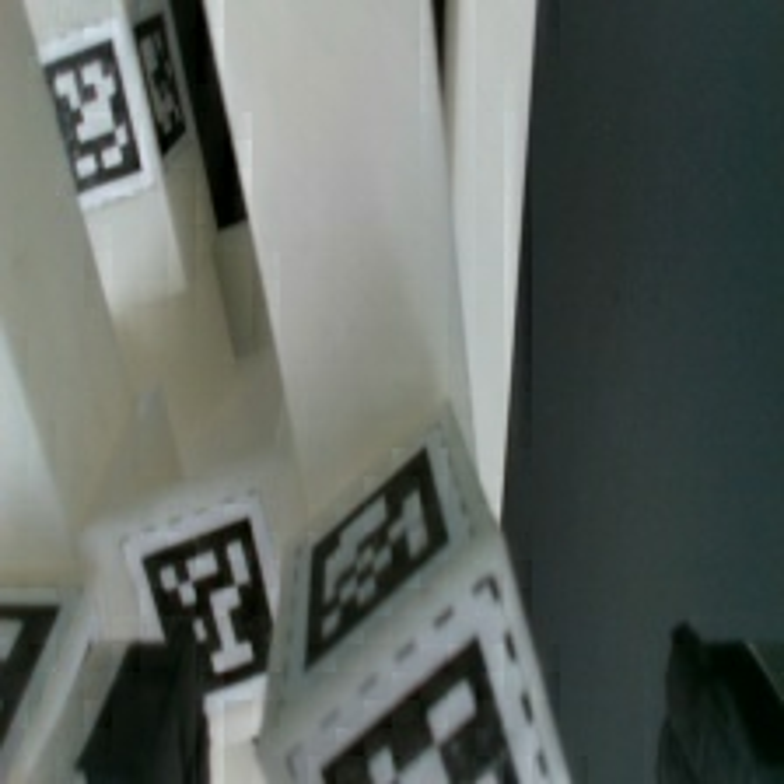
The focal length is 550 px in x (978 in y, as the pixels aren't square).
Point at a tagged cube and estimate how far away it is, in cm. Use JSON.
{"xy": [404, 652], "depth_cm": 5.9}
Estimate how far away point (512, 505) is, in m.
0.216
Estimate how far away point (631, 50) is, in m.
0.178
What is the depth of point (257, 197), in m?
0.082
